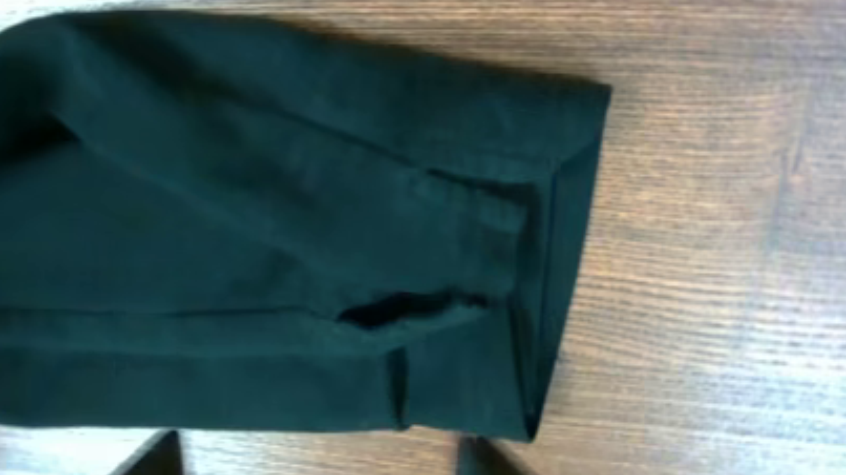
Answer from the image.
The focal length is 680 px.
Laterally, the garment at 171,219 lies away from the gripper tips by 0.06 meters to the left.
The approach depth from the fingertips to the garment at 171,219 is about 0.15 meters.
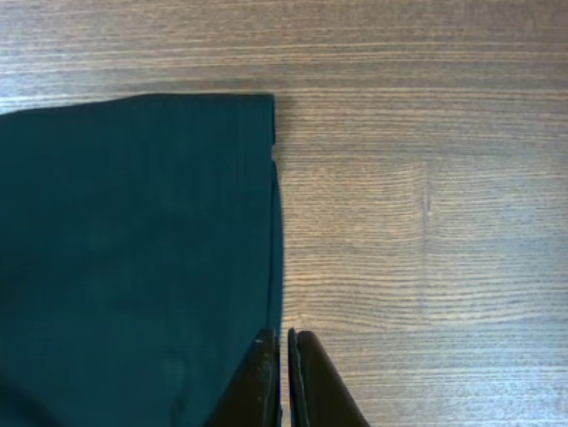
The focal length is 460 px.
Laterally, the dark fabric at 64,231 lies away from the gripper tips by 0.13 meters to the left.
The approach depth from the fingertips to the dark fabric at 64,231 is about 0.16 meters.
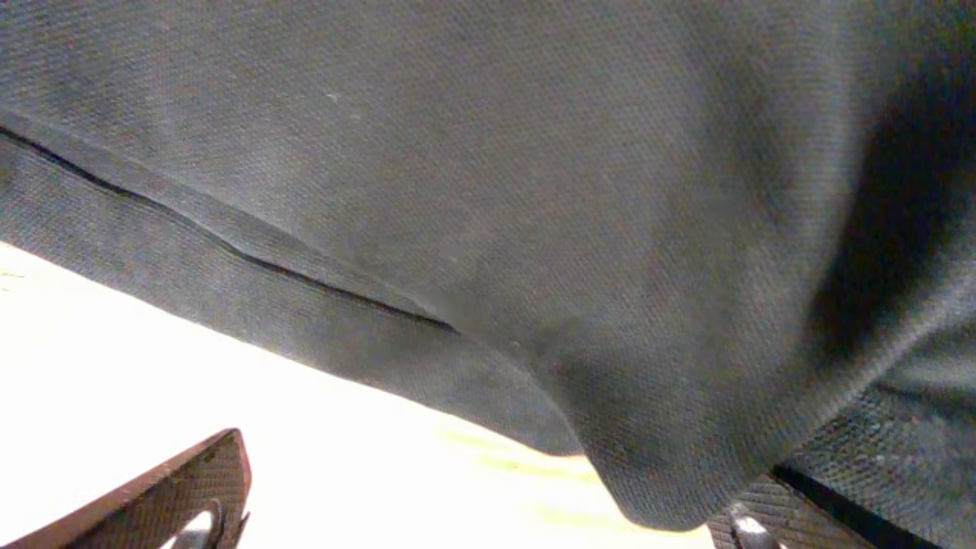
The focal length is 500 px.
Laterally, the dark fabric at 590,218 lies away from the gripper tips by 0.02 meters to the right.
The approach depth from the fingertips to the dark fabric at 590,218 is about 0.01 meters.
